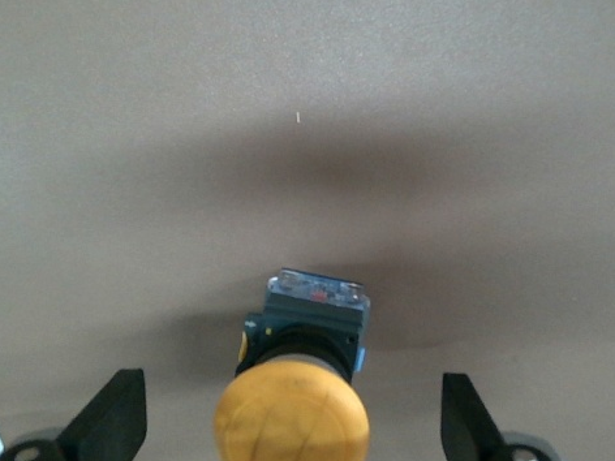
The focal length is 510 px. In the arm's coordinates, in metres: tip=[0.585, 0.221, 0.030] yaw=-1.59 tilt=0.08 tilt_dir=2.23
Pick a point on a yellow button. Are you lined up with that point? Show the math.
Yellow button: pixel (292, 422)
Where the gripper would land: (298, 386)
Gap right in the picture ≈ 0.004 m
Gap up in the picture ≈ 0.015 m, ignoring height (the point only appears below the landing spot because of the viewpoint)
Picture right, in the arm's axes = (cos(yaw), sin(yaw)) = (cos(-1.59), sin(-1.59)) = (-0.019, -1.000)
Picture up, in the arm's axes = (-sin(yaw), cos(yaw)) = (1.000, -0.019)
Move = gap right × picture right + gap up × picture up = 0.004 × (-0.019, -1.000) + 0.015 × (1.000, -0.019) = (0.015, -0.004) m
Target = tip + move = (0.585, 0.221) + (0.015, -0.004) = (0.600, 0.217) m
Distance to move = √(0.015² + (-0.004)²) = 0.016 m
Lined up (within 0.02 m)? 0.016 < 0.02, so yes
